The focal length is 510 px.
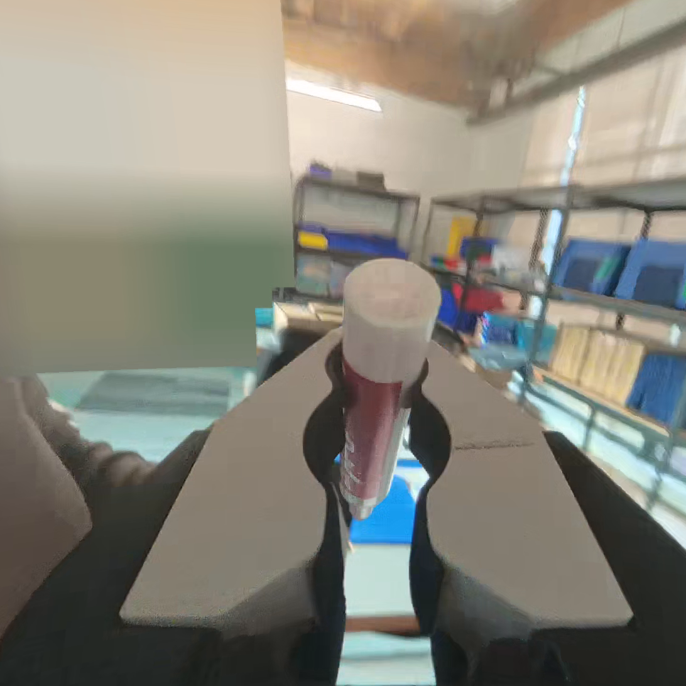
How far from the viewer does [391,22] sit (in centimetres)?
500.7

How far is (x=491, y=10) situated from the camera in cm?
461.5

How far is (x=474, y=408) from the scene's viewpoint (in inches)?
3.90

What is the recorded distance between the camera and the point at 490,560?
0.067 metres

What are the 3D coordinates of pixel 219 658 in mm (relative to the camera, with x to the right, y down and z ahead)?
(-15, 39, 61)

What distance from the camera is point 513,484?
3.14 inches

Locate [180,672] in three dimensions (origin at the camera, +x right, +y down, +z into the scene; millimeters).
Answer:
(-18, 39, 58)

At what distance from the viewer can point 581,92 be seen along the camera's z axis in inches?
162.24

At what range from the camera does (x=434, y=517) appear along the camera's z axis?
0.075 metres

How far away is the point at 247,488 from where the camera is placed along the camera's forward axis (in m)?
0.083

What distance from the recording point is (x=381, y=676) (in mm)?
634
